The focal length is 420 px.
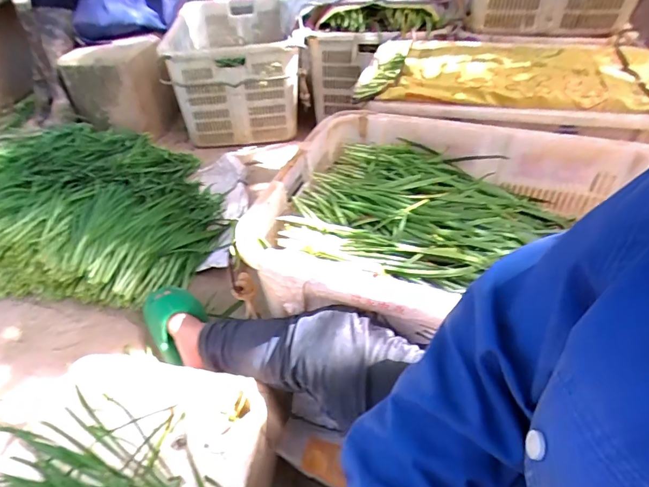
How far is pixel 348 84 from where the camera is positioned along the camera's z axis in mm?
1477

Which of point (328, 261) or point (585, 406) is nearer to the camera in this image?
point (585, 406)

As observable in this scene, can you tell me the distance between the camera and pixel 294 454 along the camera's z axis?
67.7 cm

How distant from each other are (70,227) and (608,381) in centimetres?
102.8

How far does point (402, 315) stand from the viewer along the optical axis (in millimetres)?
528

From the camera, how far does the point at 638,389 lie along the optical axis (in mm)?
196

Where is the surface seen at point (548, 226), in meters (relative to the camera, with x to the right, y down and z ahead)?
(0.413, -0.032, 0.828)

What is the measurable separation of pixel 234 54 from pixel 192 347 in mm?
900

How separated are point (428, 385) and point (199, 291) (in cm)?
76.9

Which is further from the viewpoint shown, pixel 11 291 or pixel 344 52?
pixel 344 52

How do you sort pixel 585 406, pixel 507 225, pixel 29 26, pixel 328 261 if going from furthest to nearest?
pixel 29 26 > pixel 507 225 > pixel 328 261 > pixel 585 406

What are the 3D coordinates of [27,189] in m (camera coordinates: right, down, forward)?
(-0.725, -0.132, 0.964)

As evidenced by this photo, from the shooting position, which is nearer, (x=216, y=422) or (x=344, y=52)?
(x=216, y=422)

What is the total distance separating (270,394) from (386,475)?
317mm

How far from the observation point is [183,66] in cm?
124.6

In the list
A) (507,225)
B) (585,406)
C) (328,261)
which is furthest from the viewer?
(507,225)

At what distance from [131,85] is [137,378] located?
1.069 meters

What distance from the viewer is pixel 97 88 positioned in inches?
51.45

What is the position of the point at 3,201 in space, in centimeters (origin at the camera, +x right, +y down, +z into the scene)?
(-75.9, -9.9, 92.8)

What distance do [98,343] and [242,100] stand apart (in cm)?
86.8

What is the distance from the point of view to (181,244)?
1.015 m

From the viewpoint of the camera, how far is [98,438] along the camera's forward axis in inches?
22.40

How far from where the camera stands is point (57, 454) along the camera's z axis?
54.0cm
